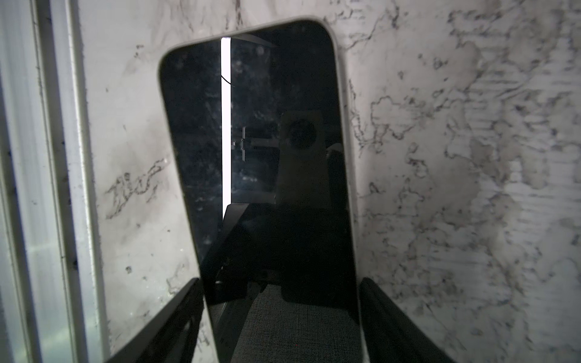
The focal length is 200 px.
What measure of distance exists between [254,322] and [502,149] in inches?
5.21

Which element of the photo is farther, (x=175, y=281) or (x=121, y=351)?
(x=175, y=281)

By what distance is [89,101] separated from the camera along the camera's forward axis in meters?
0.094

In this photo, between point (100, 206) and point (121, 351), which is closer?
point (121, 351)

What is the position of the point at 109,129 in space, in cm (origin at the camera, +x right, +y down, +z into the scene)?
(-8.1, -2.0, 9.5)

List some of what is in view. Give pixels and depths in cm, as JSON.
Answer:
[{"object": "phone", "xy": [267, 158], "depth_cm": 9.1}]

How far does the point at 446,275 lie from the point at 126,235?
155 millimetres

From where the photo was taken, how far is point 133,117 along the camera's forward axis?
0.307 feet

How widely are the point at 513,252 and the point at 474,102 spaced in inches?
2.53

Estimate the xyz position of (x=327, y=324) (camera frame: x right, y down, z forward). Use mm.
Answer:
(22, 68, 98)

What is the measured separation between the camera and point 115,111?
3.70 inches

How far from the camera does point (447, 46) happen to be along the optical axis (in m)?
0.080

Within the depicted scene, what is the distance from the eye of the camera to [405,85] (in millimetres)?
83

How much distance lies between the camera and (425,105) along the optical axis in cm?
8.4

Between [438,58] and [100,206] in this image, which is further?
[100,206]

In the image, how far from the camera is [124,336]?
0.364 feet

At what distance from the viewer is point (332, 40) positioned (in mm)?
83

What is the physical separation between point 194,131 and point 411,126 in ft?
0.309
